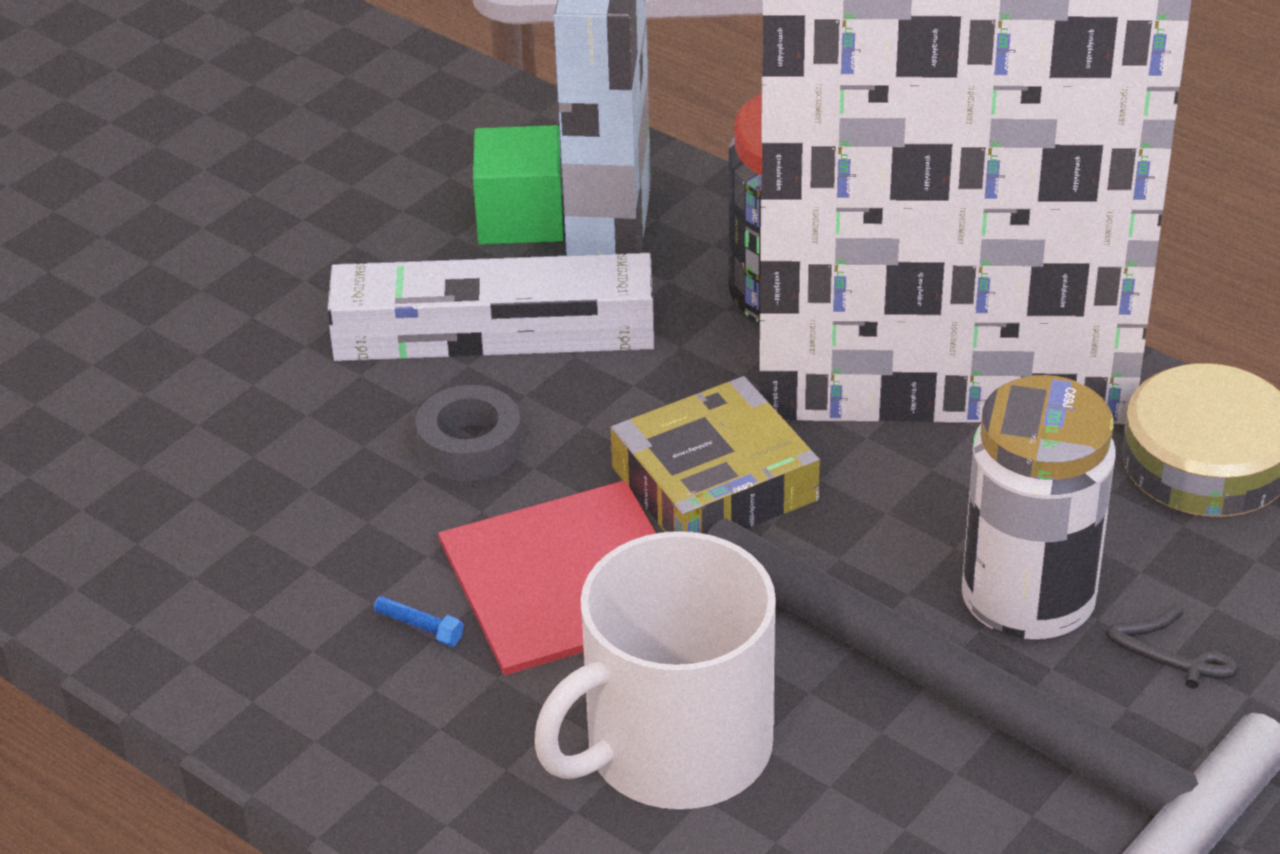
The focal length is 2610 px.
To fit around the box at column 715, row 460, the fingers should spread 9cm.
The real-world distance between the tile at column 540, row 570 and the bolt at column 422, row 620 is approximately 7cm.
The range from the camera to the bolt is 125cm.
